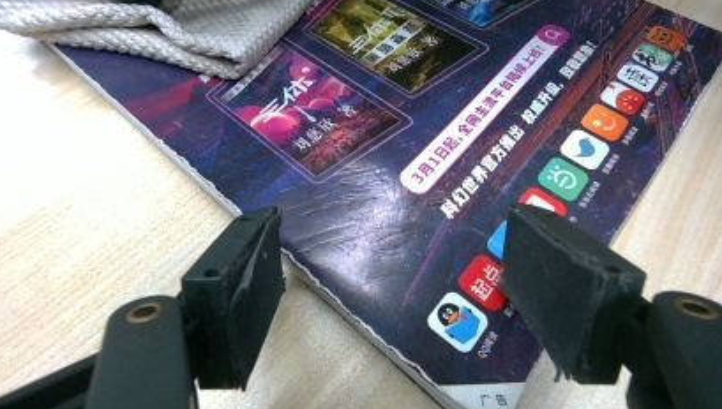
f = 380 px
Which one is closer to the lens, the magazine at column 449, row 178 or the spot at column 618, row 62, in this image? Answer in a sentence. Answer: Out of the magazine at column 449, row 178 and the spot at column 618, row 62, closest to the camera is the magazine at column 449, row 178.
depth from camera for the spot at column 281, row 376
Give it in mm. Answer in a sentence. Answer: The spot at column 281, row 376 is at a depth of 103 mm.
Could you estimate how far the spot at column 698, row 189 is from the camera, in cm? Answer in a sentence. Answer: The distance from the camera to the spot at column 698, row 189 is 12.9 cm.
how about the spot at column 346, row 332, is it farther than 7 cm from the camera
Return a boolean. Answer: true
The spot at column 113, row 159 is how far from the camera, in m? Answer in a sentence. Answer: In camera coordinates, the spot at column 113, row 159 has a depth of 0.137 m.
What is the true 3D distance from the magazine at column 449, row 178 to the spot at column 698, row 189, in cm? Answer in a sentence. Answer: Going straight from the magazine at column 449, row 178 to the spot at column 698, row 189 covers 8.7 cm.
